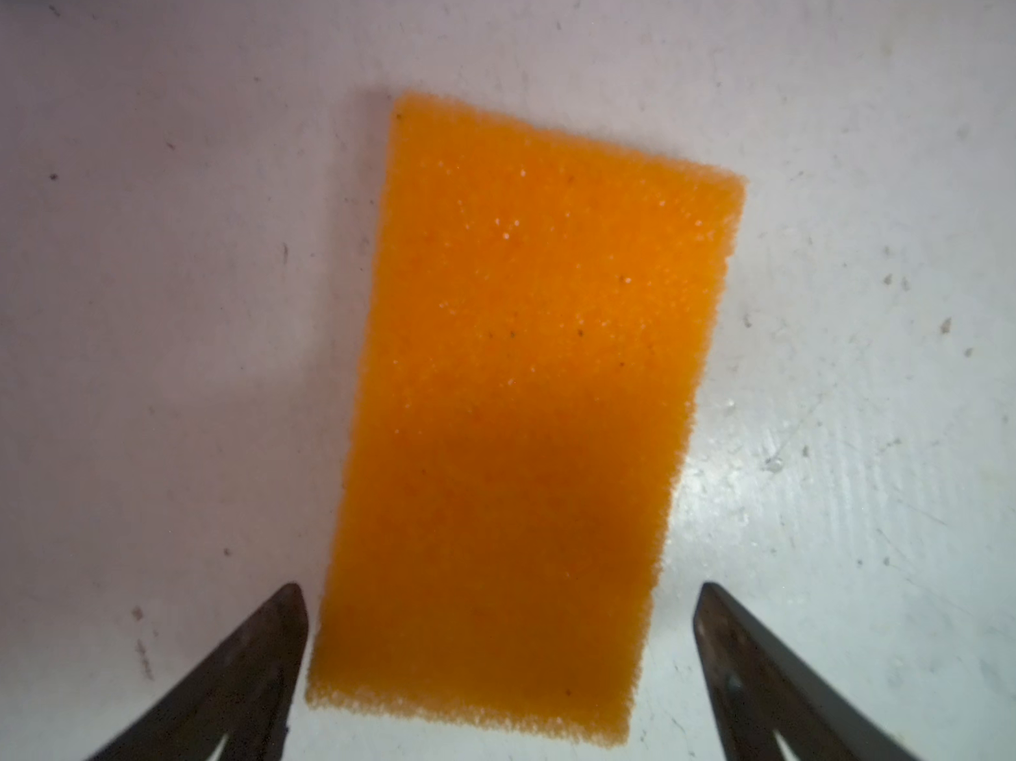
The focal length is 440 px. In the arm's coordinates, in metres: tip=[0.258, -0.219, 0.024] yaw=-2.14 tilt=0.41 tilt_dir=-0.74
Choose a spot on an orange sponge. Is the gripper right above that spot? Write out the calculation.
Orange sponge: pixel (554, 243)
Spot straight below the gripper: (490, 575)
Error right in the picture ~ 0.013 m
Error up in the picture ~ 0.076 m
Picture right, in the arm's axes = (cos(yaw), sin(yaw)) = (cos(-2.14), sin(-2.14)) = (-0.539, -0.842)
Picture up, in the arm's axes = (-sin(yaw), cos(yaw)) = (0.842, -0.539)
Move = error right * picture right + error up * picture up = 0.013 * (-0.539, -0.842) + 0.076 * (0.842, -0.539) = (0.057, -0.052) m
Target = tip + move = (0.258, -0.219) + (0.057, -0.052) = (0.315, -0.271) m
Distance to move = sqrt(0.057**2 + (-0.052)**2) = 0.077 m
Lined up (within 0.02 m)? 0.077 >= 0.02, so no
